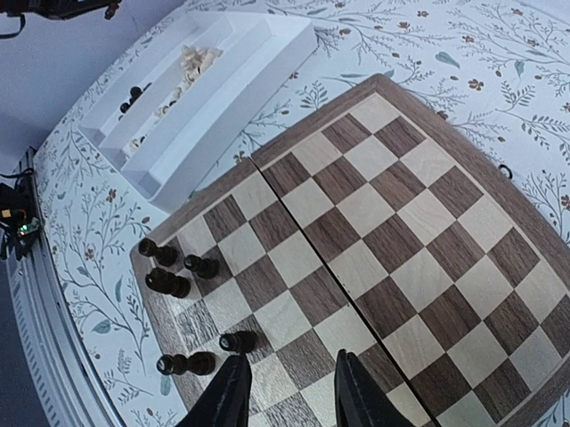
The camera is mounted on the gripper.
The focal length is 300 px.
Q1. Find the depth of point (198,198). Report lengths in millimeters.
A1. 251 mm.

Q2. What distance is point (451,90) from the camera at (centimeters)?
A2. 24.8 cm.

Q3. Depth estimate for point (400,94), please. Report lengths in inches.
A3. 9.2 in.

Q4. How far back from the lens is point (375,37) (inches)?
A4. 12.1 in.

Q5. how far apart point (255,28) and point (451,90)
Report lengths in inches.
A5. 9.6 in.

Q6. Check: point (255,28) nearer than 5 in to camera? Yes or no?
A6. No.

